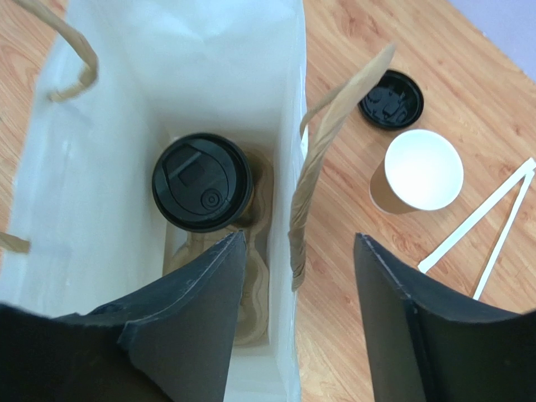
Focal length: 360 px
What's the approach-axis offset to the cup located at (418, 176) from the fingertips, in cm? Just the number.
17.7
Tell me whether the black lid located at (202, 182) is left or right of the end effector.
left
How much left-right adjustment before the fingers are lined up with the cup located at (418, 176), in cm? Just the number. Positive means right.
+12.4
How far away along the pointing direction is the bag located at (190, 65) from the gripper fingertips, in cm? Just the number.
15.1
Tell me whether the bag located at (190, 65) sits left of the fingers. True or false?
true
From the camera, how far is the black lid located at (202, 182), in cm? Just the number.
30.6
